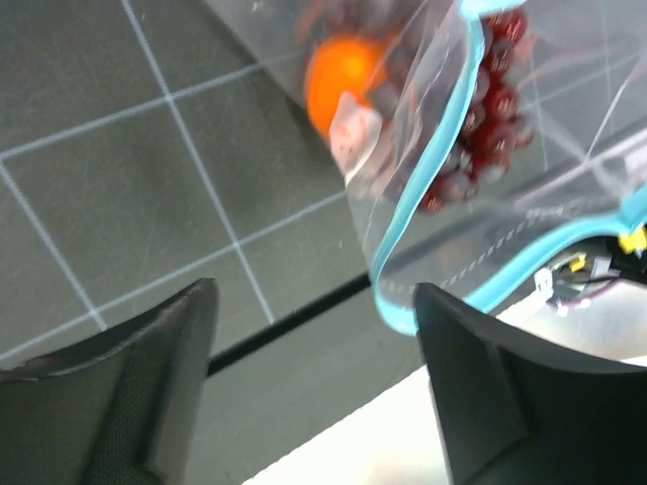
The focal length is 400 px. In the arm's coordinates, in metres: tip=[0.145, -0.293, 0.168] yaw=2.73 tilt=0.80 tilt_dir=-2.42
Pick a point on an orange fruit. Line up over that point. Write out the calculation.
Orange fruit: pixel (347, 65)
Going straight down, the gripper lands at: (232, 236)
Offset right in the picture ≈ 0.057 m
Offset up in the picture ≈ 0.108 m
Picture right, in the arm's axes = (cos(yaw), sin(yaw)) = (cos(2.73), sin(2.73)) = (-0.916, 0.400)
Picture up, in the arm's axes = (-sin(yaw), cos(yaw)) = (-0.400, -0.916)
Move = offset right · picture right + offset up · picture up = 0.057 · (-0.916, 0.400) + 0.108 · (-0.400, -0.916) = (-0.095, -0.076) m
New position = tip + move = (0.145, -0.293) + (-0.095, -0.076) = (0.050, -0.369) m
Distance to move = √((-0.095)² + (-0.076)²) = 0.122 m
Lined up before the move (within 0.02 m)? 0.122 ≥ 0.02, so no
